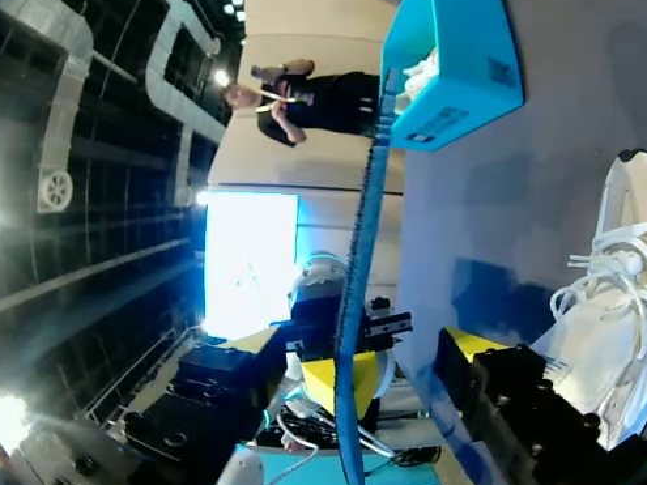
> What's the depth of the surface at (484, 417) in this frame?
58 millimetres.
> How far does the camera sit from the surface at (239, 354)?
82 millimetres.
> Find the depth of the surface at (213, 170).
1899 millimetres.
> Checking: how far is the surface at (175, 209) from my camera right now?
4858 millimetres.
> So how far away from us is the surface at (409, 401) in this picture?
1116 millimetres.
